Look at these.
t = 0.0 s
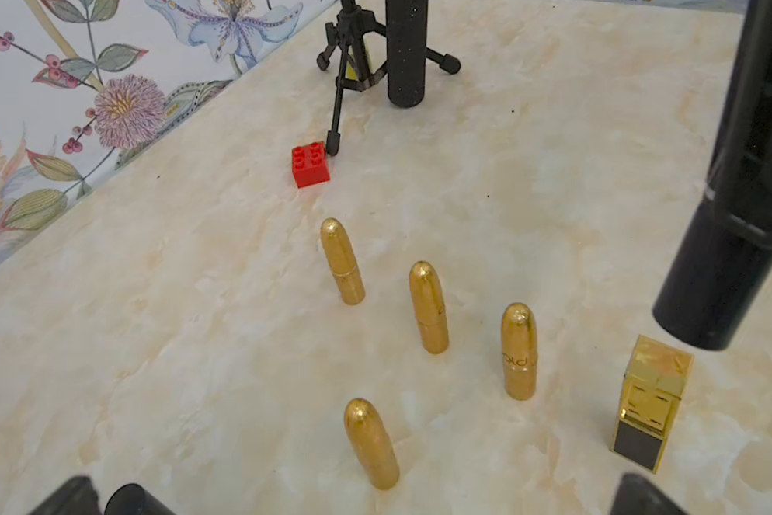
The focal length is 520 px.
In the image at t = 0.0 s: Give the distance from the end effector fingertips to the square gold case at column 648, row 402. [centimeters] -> around 19.6 centimeters
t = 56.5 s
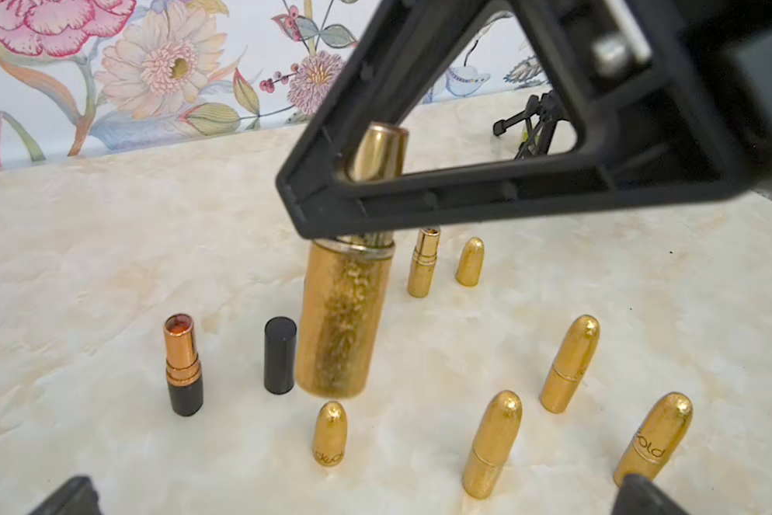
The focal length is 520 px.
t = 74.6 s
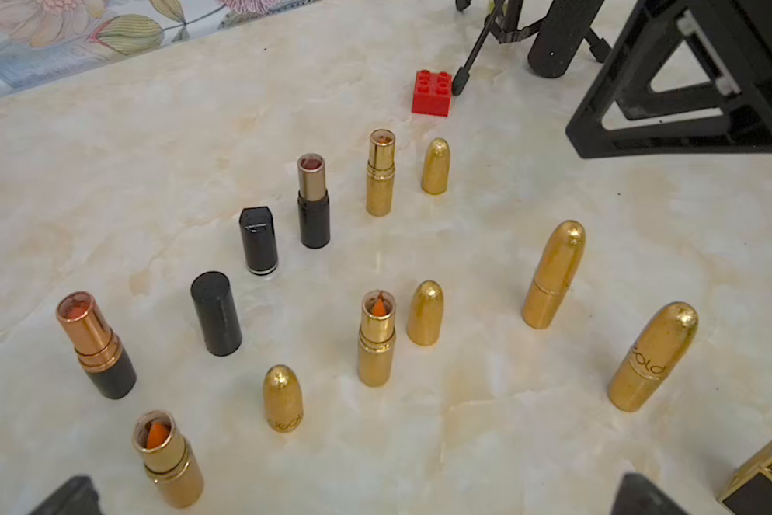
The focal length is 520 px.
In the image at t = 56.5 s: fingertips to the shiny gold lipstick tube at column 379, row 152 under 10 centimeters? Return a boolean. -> true
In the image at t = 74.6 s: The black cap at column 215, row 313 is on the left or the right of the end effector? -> left
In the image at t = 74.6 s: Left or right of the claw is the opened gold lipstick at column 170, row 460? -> left
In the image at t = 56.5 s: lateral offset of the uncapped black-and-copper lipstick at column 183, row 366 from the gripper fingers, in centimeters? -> left: 10.0 centimeters
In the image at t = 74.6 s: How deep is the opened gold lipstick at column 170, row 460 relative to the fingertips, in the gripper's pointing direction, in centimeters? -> around 8.4 centimeters
